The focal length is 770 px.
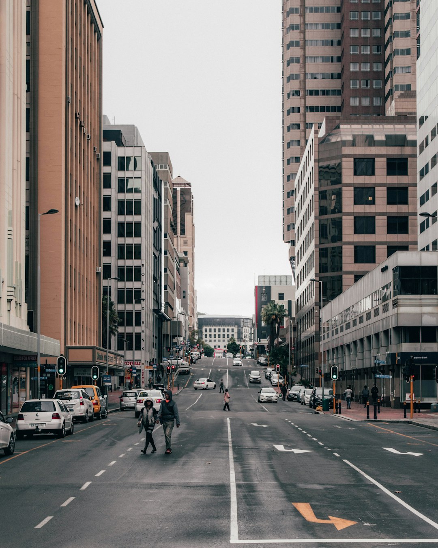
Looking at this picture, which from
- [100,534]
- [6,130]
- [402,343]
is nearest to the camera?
[100,534]

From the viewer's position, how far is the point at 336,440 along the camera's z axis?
29266 millimetres

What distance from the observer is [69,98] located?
65.0 metres

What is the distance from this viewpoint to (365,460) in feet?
71.9

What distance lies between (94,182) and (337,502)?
68.4 meters

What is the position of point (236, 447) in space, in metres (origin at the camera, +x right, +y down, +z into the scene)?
(0.59, 5.77, 25.50)

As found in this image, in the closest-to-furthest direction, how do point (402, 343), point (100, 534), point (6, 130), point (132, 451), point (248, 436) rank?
1. point (100, 534)
2. point (132, 451)
3. point (248, 436)
4. point (6, 130)
5. point (402, 343)

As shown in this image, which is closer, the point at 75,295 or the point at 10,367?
the point at 10,367

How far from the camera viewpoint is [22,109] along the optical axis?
49.2 m

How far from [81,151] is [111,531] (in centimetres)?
6256

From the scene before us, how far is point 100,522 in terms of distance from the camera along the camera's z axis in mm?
12422

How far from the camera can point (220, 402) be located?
2692 inches

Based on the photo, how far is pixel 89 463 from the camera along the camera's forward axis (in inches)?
830

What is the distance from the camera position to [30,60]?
206 feet

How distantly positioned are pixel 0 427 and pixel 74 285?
1782 inches

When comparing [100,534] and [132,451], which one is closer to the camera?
[100,534]

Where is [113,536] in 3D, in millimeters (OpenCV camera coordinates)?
(-1557, 3874, 11375)

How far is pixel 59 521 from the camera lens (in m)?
12.5

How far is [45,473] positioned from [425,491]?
358 inches

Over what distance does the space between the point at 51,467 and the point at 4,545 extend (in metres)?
9.67

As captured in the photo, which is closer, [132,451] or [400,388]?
[132,451]

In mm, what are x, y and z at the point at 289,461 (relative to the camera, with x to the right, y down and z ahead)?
(1974, 5231, 21438)

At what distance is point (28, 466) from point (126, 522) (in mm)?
9129
